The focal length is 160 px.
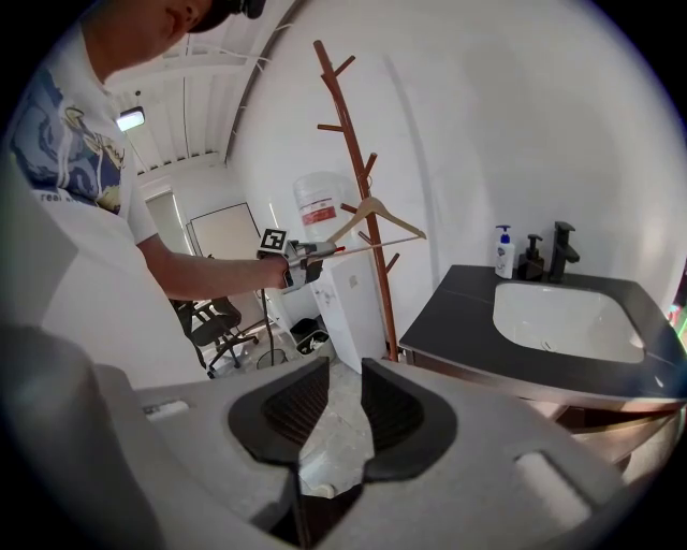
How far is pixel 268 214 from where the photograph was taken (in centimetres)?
180.2

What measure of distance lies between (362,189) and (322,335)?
115.9 centimetres

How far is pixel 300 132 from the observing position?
0.879m

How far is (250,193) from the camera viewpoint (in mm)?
2016

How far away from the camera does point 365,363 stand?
0.311 feet

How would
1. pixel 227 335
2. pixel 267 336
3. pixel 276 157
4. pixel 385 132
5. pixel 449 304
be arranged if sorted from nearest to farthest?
pixel 449 304
pixel 385 132
pixel 276 157
pixel 227 335
pixel 267 336

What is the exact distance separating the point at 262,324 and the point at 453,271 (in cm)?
232.4

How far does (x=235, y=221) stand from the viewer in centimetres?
218.5

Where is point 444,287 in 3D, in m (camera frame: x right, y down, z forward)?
(0.327, 0.040, 0.484)

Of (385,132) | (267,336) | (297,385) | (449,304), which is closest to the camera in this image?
(297,385)

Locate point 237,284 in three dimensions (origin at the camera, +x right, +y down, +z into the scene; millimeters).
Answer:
(-220, 19, 297)

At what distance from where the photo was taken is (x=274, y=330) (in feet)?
6.243

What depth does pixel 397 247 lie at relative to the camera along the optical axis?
782 millimetres

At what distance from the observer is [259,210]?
1.996 meters

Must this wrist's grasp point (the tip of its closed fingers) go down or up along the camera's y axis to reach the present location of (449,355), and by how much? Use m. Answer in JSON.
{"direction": "down", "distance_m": 0.106}

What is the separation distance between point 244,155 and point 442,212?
2516 millimetres

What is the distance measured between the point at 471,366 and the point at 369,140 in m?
0.891

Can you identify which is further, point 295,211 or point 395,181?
point 295,211

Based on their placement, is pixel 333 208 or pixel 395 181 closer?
pixel 395 181

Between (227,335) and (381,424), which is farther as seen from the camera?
(227,335)

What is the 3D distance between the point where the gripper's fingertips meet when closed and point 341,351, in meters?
1.131

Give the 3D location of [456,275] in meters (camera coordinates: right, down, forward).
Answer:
(0.407, 0.002, 0.525)

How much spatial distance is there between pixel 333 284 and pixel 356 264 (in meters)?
0.174

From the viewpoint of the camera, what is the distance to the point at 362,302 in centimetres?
94.3

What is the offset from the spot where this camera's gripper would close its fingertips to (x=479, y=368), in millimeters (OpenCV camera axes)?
(248, 116, 111)

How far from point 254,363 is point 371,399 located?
1788mm

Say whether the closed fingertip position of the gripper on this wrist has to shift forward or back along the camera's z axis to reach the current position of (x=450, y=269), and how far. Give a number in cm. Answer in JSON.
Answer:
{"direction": "forward", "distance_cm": 47.4}
